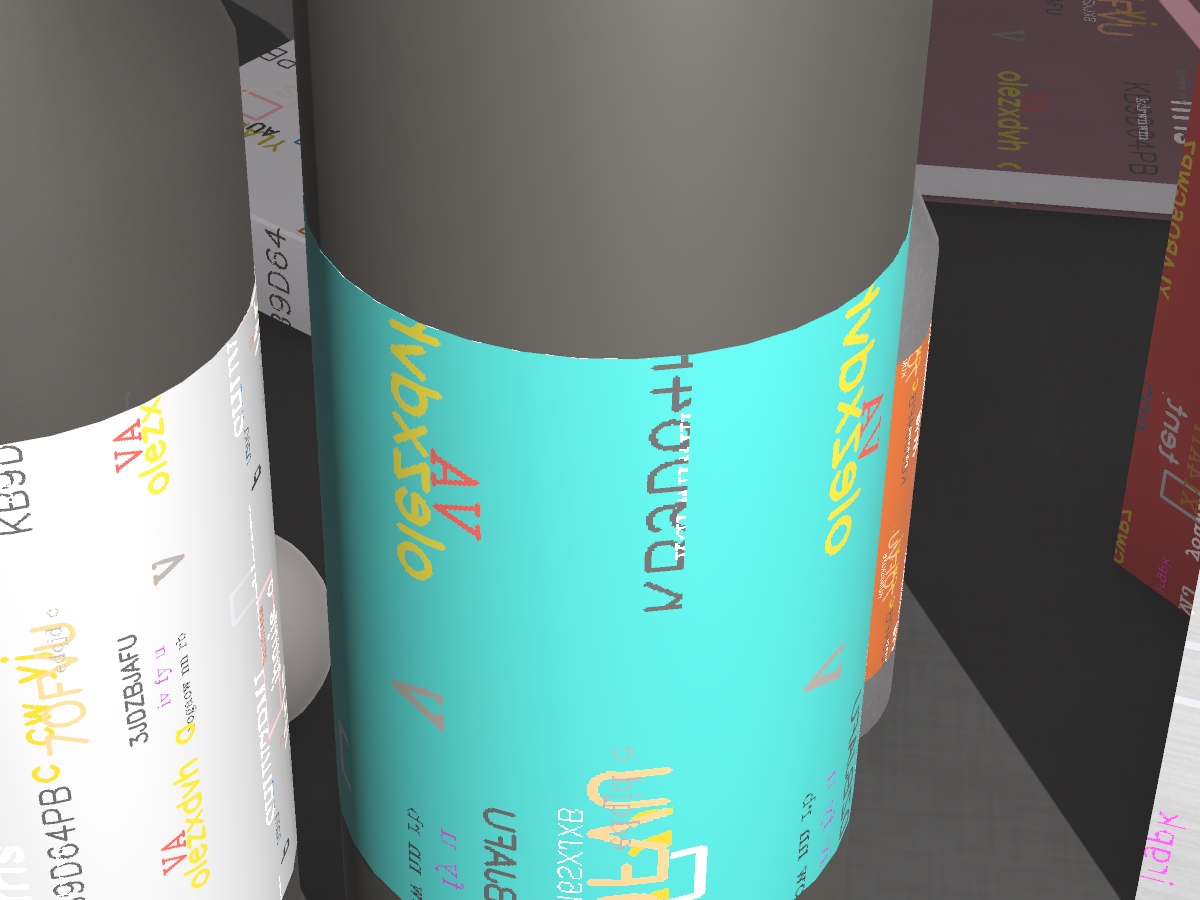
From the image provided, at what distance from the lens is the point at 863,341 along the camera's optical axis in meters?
0.362

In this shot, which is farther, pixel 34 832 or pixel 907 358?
pixel 907 358

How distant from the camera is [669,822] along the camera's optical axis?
39.3cm

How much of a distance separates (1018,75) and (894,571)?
0.258 meters

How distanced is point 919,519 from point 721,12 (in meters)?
0.269

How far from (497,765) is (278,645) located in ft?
0.130

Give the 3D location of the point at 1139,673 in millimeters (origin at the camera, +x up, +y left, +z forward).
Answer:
(-45, -110, 528)

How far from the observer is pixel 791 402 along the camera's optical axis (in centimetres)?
35.5

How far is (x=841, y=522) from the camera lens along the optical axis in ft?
1.244

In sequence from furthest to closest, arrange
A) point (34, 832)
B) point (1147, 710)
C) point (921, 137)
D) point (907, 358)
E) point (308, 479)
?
point (921, 137) > point (308, 479) > point (1147, 710) > point (907, 358) > point (34, 832)

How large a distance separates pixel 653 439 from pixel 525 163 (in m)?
0.045

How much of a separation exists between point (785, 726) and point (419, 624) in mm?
59

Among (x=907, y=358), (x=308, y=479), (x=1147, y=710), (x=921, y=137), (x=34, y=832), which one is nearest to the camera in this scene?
(x=34, y=832)

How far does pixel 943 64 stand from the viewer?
2.345 ft

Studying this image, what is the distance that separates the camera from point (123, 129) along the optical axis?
0.319 meters

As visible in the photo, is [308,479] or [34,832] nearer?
[34,832]

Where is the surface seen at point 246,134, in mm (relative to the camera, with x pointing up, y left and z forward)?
(78, 88, 646)

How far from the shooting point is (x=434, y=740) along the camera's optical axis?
0.392m

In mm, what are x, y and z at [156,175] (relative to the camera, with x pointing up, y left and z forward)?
(34, 56, 325)

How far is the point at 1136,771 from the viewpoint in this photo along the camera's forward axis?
1.657 ft

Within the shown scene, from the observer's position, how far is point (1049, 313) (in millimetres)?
636

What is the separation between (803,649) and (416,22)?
0.118 metres

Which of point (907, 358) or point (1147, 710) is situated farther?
point (1147, 710)
